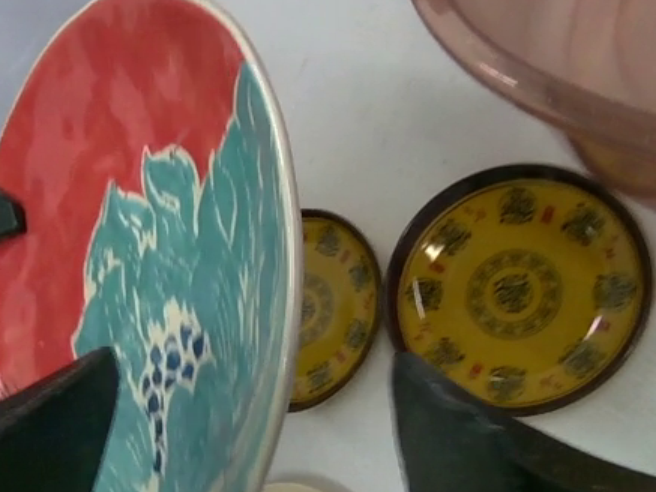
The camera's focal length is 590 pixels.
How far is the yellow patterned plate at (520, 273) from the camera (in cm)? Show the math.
Physical size ≈ 14.6 cm
Opposite edges: (416, 216), (631, 348)
Size in the image = sqrt((631 - 416)^2 + (348 - 216)^2) = 252 px
Distance = focal length * physical size / size in the image = 590 * 14.6 / 252 = 34.2 cm
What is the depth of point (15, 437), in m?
0.093
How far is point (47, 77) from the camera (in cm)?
23.0
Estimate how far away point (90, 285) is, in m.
0.224
